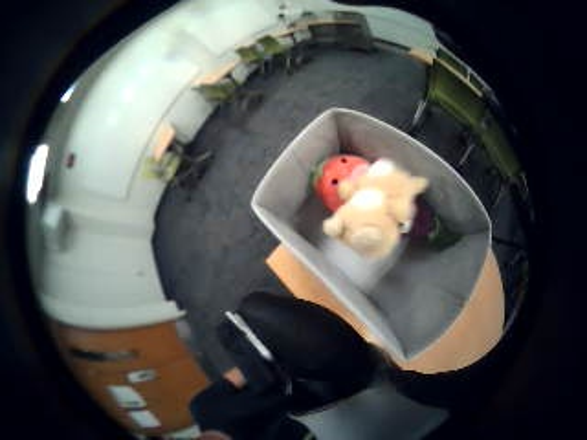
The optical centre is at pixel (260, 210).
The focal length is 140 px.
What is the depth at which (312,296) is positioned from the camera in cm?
31.2

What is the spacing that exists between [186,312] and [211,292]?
0.745 m

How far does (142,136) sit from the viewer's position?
163.7 centimetres

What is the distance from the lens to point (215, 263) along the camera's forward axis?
1469 millimetres

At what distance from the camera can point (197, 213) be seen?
1821 millimetres

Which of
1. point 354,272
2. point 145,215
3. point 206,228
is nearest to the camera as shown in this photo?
point 354,272

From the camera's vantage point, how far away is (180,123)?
6.358 feet

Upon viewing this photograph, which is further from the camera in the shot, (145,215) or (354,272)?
(145,215)

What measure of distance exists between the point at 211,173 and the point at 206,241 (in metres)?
0.910

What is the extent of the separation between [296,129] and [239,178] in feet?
2.680

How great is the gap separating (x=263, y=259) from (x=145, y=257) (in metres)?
2.565

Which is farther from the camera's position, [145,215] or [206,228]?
[145,215]

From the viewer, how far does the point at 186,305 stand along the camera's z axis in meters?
1.597

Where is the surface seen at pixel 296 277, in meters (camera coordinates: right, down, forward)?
(0.093, 0.177, 0.345)

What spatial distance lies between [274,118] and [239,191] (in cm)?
99.7

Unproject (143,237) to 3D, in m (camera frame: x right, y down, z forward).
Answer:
(-2.595, 0.601, 2.553)

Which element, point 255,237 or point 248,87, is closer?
point 255,237

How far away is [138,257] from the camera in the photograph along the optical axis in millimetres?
2088

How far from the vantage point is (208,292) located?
1.438 meters

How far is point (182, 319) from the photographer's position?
161.7 centimetres

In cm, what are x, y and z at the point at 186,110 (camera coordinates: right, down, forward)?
(-123.1, -164.9, 185.6)

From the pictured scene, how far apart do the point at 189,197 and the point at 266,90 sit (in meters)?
2.021

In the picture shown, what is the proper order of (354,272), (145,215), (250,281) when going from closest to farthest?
(354,272)
(250,281)
(145,215)
